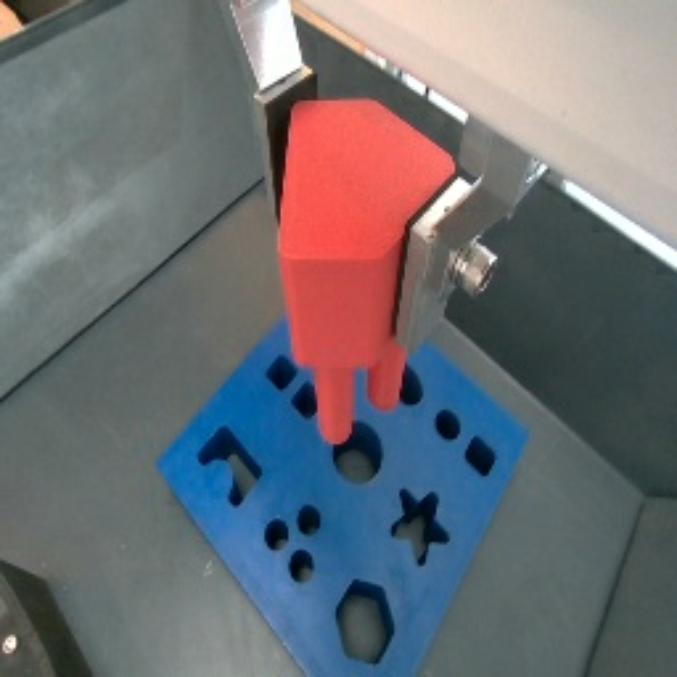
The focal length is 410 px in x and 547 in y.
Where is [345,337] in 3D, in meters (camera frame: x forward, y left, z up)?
(0.127, -0.004, 0.000)

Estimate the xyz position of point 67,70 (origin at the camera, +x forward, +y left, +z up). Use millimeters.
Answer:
(440, 284, 217)

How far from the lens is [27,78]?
0.422 m

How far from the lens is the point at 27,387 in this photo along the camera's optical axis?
42.5 cm

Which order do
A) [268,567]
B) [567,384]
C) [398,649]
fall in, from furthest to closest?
[567,384]
[268,567]
[398,649]

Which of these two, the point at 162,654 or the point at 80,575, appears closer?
the point at 162,654

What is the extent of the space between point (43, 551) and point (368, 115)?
39.9 cm

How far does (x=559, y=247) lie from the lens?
1.197ft

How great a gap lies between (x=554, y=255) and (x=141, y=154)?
0.449 m

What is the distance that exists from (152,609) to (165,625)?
0.016m

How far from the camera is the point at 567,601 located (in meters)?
0.351

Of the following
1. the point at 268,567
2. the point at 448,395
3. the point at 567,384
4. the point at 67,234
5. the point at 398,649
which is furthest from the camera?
the point at 67,234

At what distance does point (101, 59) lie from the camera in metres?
0.456

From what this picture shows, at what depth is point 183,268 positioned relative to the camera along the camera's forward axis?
0.495m

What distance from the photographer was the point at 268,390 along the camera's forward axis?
373 mm

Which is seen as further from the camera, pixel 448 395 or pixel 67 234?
pixel 67 234

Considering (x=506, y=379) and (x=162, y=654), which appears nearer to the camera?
(x=162, y=654)

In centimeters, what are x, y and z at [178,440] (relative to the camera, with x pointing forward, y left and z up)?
(35.2, 13.0, -6.5)

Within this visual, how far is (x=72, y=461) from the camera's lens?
1.289 ft

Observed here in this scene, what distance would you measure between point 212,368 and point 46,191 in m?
0.224

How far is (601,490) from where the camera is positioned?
39.3cm

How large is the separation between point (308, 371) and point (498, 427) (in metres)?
0.174

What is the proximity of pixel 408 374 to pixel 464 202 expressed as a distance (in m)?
0.295
